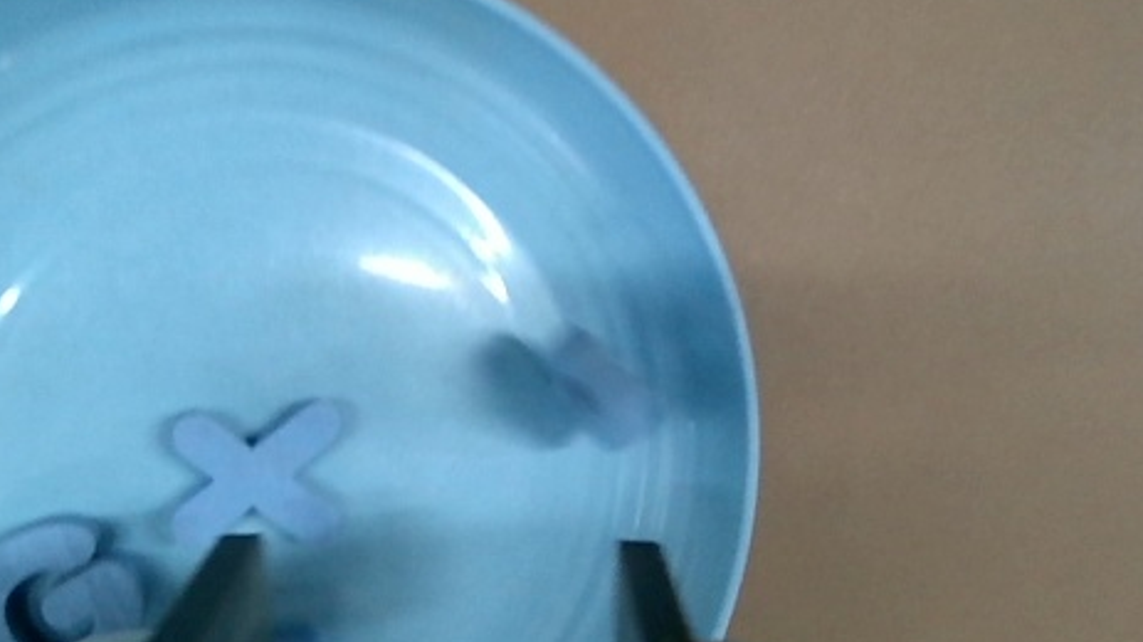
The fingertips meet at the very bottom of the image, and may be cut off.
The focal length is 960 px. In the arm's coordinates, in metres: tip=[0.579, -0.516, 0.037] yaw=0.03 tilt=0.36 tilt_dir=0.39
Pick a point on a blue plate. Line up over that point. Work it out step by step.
Blue plate: pixel (196, 92)
Going straight down, the gripper lands at: (391, 555)
Offset right in the picture ≈ -0.038 m
Offset up in the picture ≈ 0.094 m
Picture right, in the arm's axes = (cos(yaw), sin(yaw)) = (cos(0.03), sin(0.03)) = (1.000, 0.030)
Picture up, in the arm's axes = (-sin(yaw), cos(yaw)) = (-0.030, 1.000)
Move = offset right * picture right + offset up * picture up = -0.038 * (1.000, 0.030) + 0.094 * (-0.030, 1.000) = (-0.041, 0.093) m
Target = tip + move = (0.579, -0.516) + (-0.041, 0.093) = (0.538, -0.423) m
Distance to move = sqrt((-0.041)^2 + 0.093^2) = 0.102 m
Lined up to begin with (within 0.02 m)? 0.102 >= 0.02, so no
